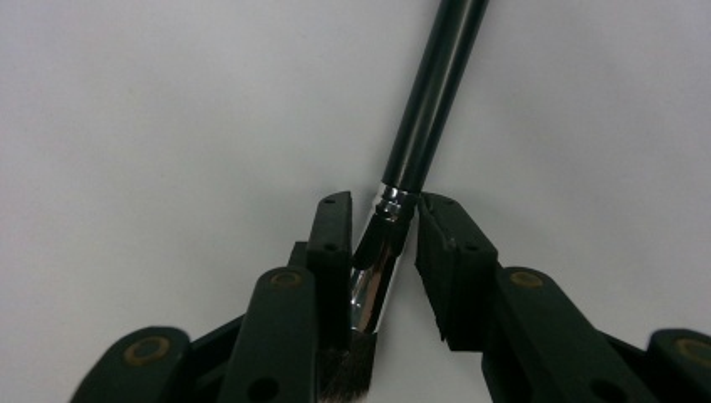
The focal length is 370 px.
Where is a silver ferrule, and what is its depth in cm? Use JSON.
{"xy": [396, 202], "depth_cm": 8.6}
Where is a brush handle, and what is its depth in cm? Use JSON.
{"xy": [460, 41], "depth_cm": 7.8}
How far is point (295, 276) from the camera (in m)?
0.07
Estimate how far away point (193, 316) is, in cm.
11.7
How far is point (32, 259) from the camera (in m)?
0.11
